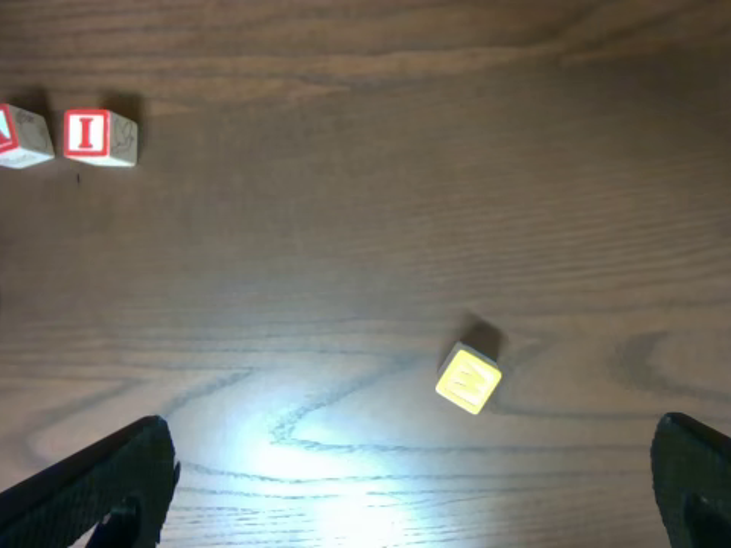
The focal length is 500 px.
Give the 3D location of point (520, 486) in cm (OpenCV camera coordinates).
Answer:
(10.2, 14.0, 31.9)

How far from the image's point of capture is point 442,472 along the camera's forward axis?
1.069 feet

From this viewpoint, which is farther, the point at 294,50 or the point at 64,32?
the point at 64,32

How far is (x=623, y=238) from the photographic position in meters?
0.306

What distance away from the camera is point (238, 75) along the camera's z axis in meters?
0.339

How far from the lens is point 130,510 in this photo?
3.47 inches

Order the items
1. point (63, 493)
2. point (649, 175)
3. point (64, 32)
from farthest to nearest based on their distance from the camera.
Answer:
1. point (64, 32)
2. point (649, 175)
3. point (63, 493)

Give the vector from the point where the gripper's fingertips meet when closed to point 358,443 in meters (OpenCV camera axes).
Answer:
(-0.012, 0.079, 0.239)

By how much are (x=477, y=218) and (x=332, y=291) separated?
0.107m

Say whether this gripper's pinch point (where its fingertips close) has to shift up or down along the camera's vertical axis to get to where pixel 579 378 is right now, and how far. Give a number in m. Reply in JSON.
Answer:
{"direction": "down", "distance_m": 0.034}

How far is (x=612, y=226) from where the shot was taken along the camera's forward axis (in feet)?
1.005

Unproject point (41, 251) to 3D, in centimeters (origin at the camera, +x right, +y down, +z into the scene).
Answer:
(-22.5, -1.5, 36.2)

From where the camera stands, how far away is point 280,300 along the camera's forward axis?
0.339m

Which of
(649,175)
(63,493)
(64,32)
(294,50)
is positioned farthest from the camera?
(64,32)

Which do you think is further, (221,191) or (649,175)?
(221,191)

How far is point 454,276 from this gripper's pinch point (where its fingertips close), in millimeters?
235

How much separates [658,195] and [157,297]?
1.116 ft

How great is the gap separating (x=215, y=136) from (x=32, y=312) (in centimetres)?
18.0

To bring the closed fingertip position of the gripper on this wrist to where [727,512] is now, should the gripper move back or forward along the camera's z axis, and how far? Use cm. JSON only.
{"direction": "back", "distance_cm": 2.7}

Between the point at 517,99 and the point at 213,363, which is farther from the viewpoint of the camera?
the point at 213,363

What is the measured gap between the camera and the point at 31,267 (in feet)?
1.193

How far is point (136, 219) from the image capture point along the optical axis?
35.2cm

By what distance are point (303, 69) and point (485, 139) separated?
129mm

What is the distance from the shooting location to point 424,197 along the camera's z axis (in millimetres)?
323

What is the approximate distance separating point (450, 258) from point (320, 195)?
0.313 feet

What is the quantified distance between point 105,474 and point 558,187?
29.7cm

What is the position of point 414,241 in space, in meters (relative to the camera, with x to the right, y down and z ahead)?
(0.033, -0.022, 0.325)
